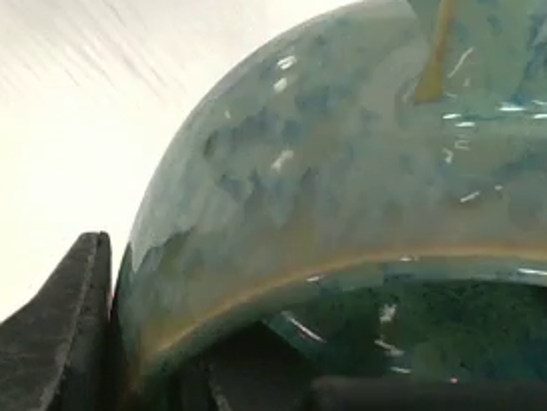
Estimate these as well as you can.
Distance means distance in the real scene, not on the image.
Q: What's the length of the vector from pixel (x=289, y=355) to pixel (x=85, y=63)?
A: Approximately 230 millimetres
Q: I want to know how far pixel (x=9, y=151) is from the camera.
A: Approximately 305 millimetres
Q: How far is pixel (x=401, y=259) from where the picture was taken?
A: Approximately 85 millimetres
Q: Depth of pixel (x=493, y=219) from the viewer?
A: Approximately 87 millimetres
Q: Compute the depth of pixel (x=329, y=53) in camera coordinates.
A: Approximately 110 millimetres
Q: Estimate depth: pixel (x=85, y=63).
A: Approximately 296 millimetres
